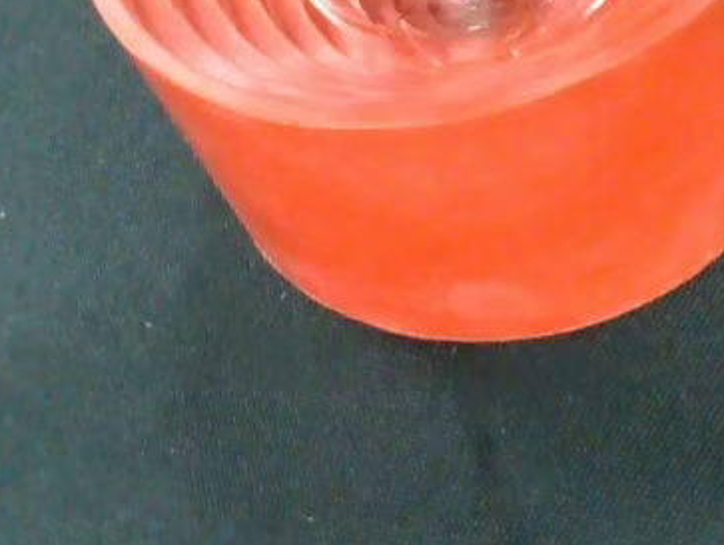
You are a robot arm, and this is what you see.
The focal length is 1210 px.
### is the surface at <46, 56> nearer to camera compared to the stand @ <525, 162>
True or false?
False.

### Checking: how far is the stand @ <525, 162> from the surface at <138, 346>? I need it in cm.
Taking depth into account, the stand @ <525, 162> and the surface at <138, 346> are 7.6 cm apart.

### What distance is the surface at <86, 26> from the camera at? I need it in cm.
The camera is separated from the surface at <86, 26> by 21.7 cm.

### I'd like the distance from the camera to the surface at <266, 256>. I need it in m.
The z-distance from the camera to the surface at <266, 256> is 0.182 m.

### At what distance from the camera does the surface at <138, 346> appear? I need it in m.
The camera sees the surface at <138, 346> at a depth of 0.183 m.

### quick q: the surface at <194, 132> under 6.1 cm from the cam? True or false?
False.

